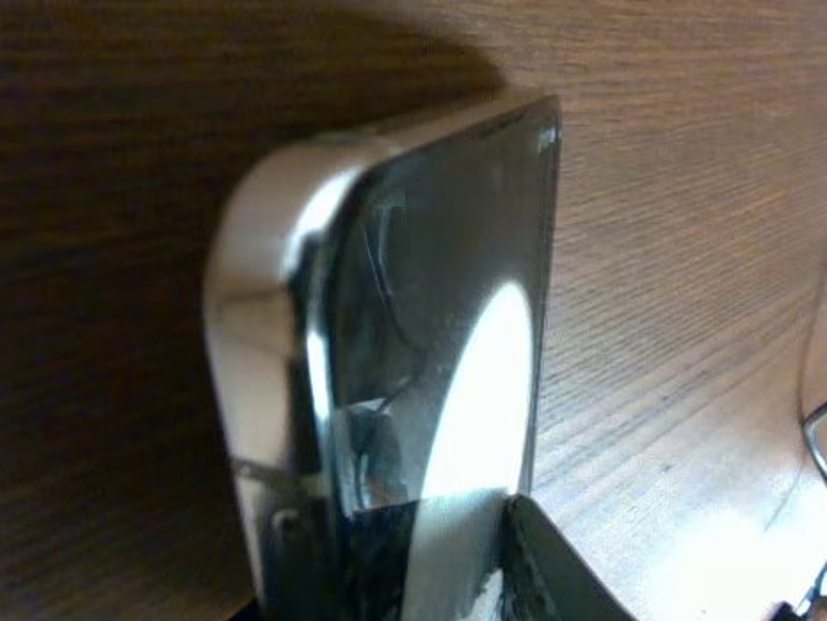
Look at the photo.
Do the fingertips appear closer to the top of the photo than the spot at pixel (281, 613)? yes
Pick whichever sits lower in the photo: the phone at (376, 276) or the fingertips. the fingertips
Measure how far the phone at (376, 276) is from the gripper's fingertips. 53 mm
